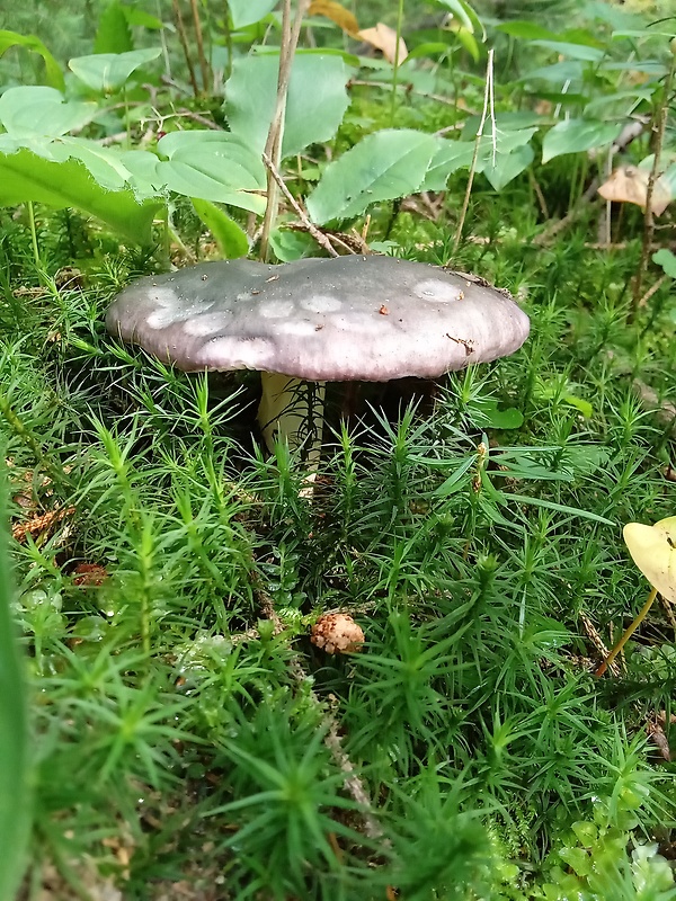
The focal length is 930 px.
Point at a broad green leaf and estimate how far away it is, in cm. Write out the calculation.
Location: (373, 174)
Edges: (308, 210), (435, 137)
Apparent size = √((435 − 308)² + (210 − 137)²) = 146 px
Physical size ≈ 4.8 cm
Depth = focal length × physical size / apparent size = 930 × 4.8 / 146 = 30.6 cm
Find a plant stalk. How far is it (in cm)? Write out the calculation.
Location: (476, 151)
Edges: (453, 255), (491, 47)
Apparent size = √((491 − 453)² + (255 − 47)²) = 211 px
Physical size ≈ 6.4 cm
Depth = focal length × physical size / apparent size = 930 × 6.4 / 211 = 28.2 cm
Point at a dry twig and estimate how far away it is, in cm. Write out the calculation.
Location: (299, 207)
Edges: (263, 151), (332, 256)
Apparent size = √((332 − 263)² + (256 − 151)²) = 126 px
Physical size ≈ 4.0 cm
Depth = focal length × physical size / apparent size = 930 × 4.0 / 126 = 29.5 cm
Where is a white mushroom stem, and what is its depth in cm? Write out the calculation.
Location: (292, 413)
Edges: (274, 373), (316, 466)
Apparent size = √((316 − 274)² + (466 − 373)²) = 102 px
Physical size ≈ 3.0 cm
Depth = focal length × physical size / apparent size = 930 × 3.0 / 102 = 27.4 cm
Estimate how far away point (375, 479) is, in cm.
23.8
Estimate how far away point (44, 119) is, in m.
0.29
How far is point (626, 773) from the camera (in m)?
0.21
